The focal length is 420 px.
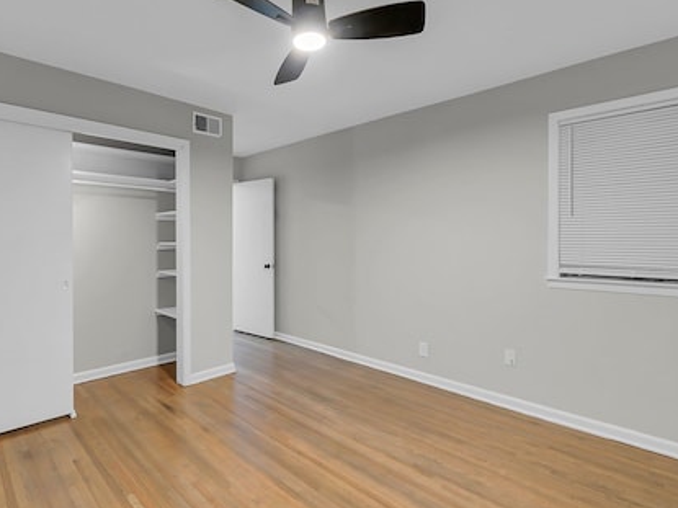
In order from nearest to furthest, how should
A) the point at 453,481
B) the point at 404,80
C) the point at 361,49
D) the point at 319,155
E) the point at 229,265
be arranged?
the point at 453,481 < the point at 361,49 < the point at 404,80 < the point at 229,265 < the point at 319,155

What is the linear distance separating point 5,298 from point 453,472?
3.08 metres

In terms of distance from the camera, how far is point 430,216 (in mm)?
3947

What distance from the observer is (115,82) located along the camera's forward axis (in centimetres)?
324

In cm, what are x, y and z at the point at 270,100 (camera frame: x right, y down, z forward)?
(-62, -136, 375)

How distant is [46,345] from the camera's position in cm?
295

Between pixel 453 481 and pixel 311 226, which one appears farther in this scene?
pixel 311 226

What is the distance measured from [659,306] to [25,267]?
421cm

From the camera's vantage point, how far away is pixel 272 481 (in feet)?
7.58

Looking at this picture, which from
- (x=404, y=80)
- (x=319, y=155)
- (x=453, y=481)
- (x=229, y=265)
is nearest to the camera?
(x=453, y=481)

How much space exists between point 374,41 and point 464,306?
223 cm

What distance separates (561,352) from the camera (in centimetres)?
319

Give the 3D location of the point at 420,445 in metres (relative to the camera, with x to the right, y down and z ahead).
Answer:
(0.53, 1.25, 2.78)

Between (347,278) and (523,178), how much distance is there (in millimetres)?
2080

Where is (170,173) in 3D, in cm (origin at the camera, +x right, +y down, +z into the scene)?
(-183, -87, 450)

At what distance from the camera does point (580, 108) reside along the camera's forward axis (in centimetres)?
307

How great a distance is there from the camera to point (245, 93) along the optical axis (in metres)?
3.57

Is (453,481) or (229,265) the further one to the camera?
(229,265)

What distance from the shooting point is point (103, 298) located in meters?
3.95

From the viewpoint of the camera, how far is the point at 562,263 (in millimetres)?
3197

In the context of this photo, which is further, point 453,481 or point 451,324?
point 451,324

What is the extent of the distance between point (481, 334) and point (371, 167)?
1968 mm

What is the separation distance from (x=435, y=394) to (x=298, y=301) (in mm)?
2173
